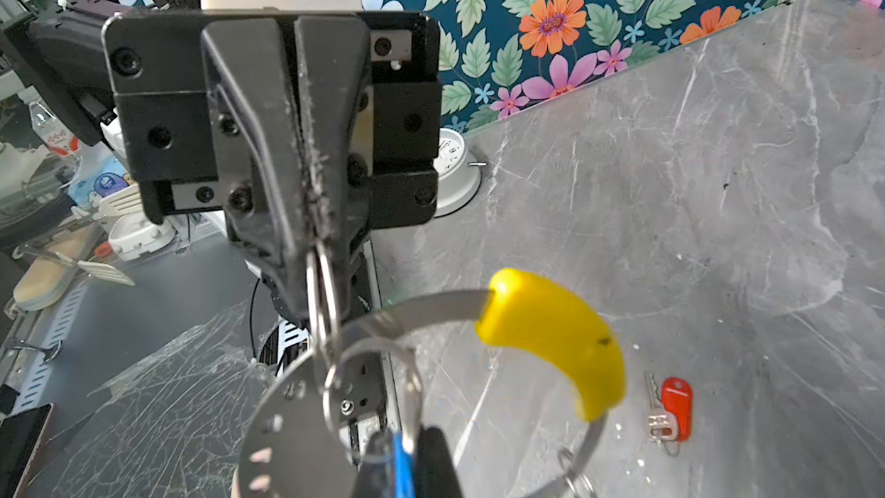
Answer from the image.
how far is the red-tagged key away from the gripper tips
Roughly is fine.
approx. 38 cm

